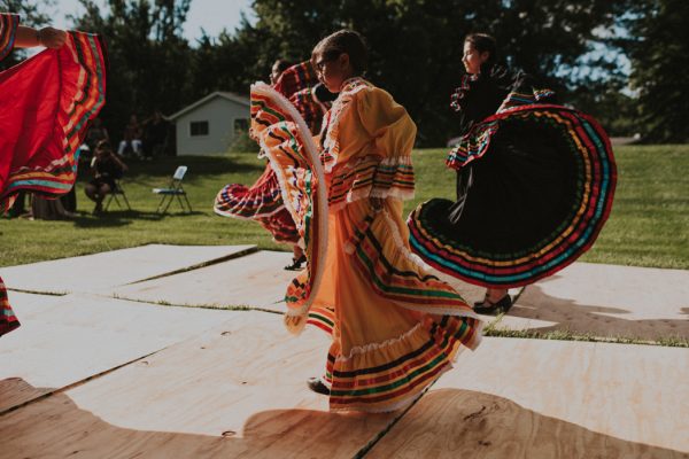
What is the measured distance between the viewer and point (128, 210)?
13086 millimetres

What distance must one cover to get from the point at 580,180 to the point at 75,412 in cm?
288

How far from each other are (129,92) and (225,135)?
926 cm

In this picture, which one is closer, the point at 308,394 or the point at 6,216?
the point at 308,394

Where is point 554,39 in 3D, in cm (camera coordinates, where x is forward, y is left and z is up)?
(3647, -1153, 1046)

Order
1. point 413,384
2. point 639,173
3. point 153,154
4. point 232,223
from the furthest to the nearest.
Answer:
point 153,154 → point 639,173 → point 232,223 → point 413,384

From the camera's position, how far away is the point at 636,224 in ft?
31.3

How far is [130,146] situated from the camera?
24594 millimetres

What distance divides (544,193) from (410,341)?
1537 millimetres

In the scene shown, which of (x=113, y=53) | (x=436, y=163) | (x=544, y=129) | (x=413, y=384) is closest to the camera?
(x=413, y=384)

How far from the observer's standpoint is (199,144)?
41.1 metres

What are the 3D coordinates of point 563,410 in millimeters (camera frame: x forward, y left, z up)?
(2814, -929, -768)

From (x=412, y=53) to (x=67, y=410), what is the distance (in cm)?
3276

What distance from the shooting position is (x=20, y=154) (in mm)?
3049

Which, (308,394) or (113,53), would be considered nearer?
(308,394)

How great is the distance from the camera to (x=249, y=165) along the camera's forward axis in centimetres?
1953

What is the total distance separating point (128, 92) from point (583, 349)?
97.2 feet

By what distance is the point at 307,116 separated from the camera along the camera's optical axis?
5.78 metres

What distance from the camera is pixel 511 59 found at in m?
37.3

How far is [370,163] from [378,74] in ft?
106

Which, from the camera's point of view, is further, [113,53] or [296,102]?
[113,53]

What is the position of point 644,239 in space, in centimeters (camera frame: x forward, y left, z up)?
(830, -376, -12)

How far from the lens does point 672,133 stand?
30.9 meters
